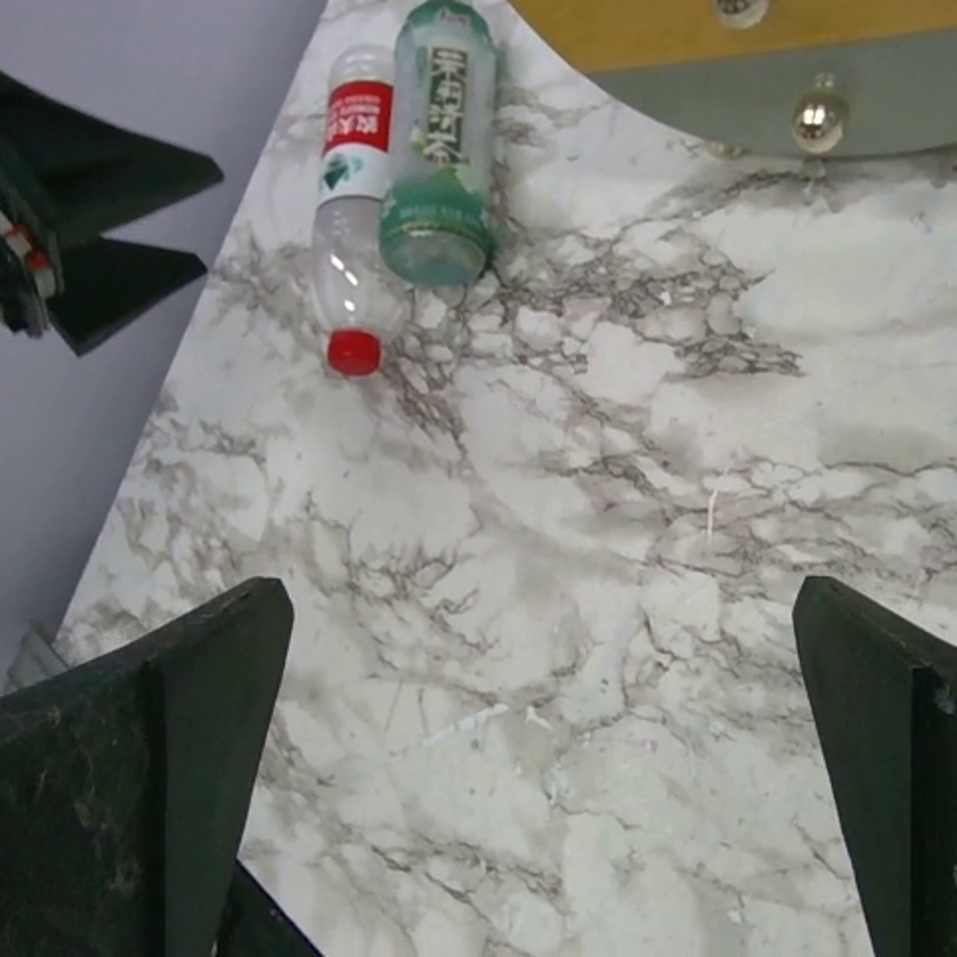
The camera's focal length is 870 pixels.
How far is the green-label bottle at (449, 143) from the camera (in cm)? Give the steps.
Actual span ≈ 6.1 cm
Endpoints: (391, 142), (493, 144)
Apparent span = √((493 − 391)² + (144 − 142)²) = 102 px
Distance = focal length × actual span / apparent span = 870 × 6.1 / 102 = 52.0 cm
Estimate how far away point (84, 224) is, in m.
0.348
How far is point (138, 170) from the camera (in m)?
0.367
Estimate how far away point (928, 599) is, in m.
0.339
